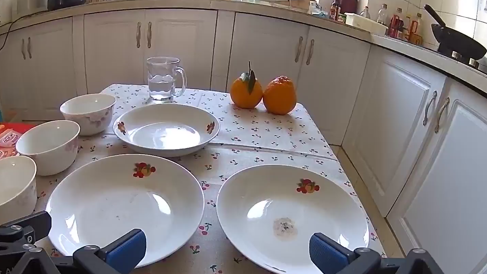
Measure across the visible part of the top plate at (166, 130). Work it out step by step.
Actual size ~ 17.5 cm
Opposite edges: (113, 130), (219, 130)
Size in the image = 219 - 113 = 106 px
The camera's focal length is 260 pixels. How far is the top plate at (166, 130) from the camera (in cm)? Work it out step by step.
Distance = focal length * actual size / size in the image = 260 * 17.5 / 106 = 42.9 cm
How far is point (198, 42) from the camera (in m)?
1.146
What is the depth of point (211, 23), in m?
1.087
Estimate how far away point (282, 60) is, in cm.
119.3
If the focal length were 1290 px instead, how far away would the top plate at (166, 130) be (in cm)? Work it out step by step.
Distance = focal length * actual size / size in the image = 1290 * 17.5 / 106 = 213.0 cm
